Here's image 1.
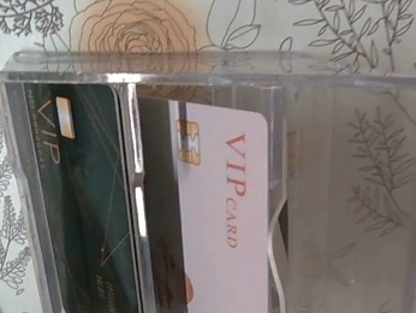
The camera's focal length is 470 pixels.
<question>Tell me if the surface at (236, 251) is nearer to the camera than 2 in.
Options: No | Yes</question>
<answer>No</answer>
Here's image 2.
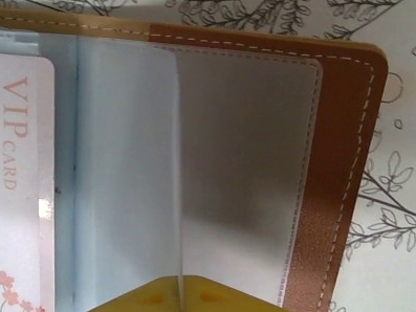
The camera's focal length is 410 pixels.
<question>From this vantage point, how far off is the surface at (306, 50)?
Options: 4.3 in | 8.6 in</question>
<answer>4.3 in</answer>
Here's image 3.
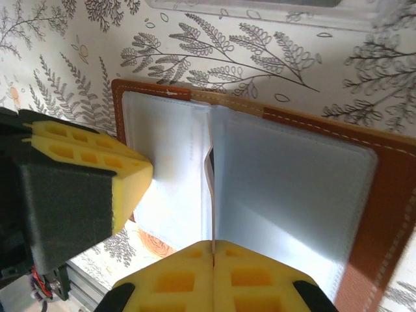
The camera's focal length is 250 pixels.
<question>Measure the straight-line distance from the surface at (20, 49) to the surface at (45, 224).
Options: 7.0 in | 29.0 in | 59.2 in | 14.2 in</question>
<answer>7.0 in</answer>
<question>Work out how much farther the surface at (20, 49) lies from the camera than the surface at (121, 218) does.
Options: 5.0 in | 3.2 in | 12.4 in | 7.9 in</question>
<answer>3.2 in</answer>
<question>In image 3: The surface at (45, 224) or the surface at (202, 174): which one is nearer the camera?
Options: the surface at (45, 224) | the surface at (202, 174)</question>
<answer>the surface at (45, 224)</answer>
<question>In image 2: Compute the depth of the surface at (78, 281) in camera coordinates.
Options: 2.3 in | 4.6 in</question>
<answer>4.6 in</answer>
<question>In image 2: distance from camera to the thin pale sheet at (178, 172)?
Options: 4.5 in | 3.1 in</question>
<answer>4.5 in</answer>
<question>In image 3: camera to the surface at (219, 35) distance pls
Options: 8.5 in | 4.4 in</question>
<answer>4.4 in</answer>
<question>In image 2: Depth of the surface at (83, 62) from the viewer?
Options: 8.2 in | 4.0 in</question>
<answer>4.0 in</answer>
